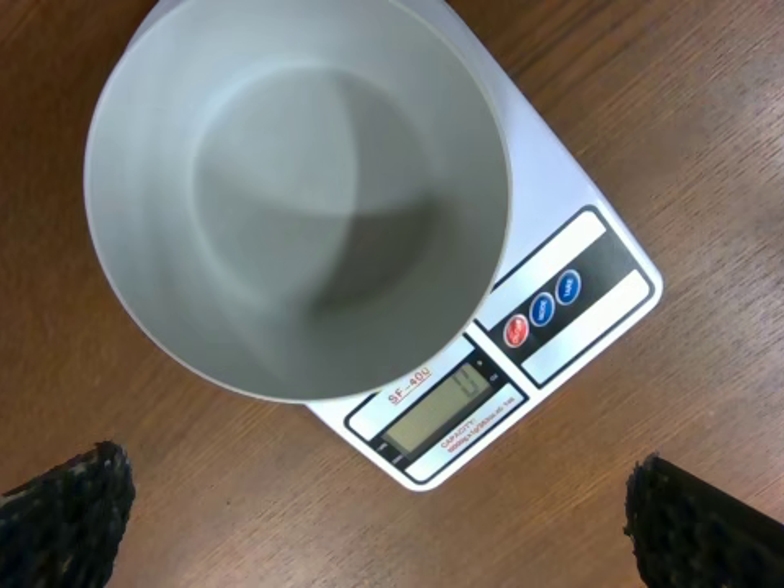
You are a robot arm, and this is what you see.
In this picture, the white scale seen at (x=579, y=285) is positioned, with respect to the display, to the right.
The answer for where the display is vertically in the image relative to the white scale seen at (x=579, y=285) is down.
